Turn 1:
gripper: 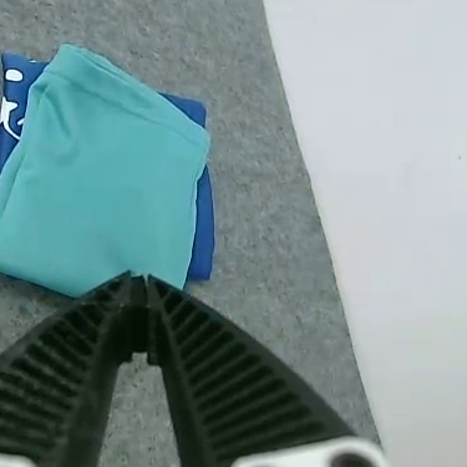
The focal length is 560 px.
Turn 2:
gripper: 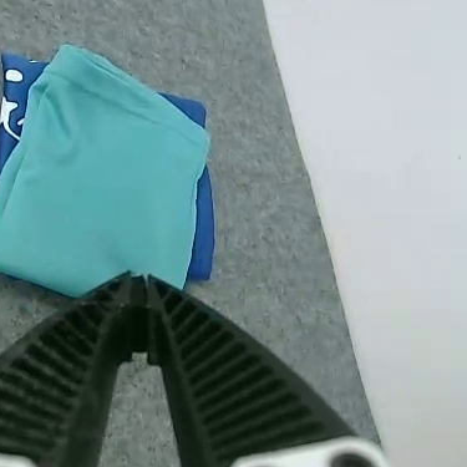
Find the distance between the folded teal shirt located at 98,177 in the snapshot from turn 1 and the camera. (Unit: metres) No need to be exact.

0.38 m, roughly.

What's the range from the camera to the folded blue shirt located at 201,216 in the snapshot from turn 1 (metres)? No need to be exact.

I'd estimate 0.46 m.

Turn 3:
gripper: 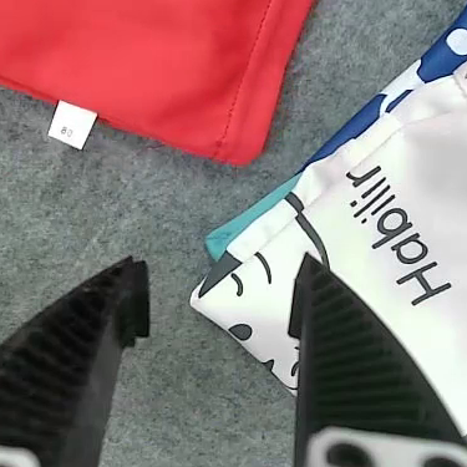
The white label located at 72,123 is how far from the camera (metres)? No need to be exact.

Its depth is about 0.23 m.

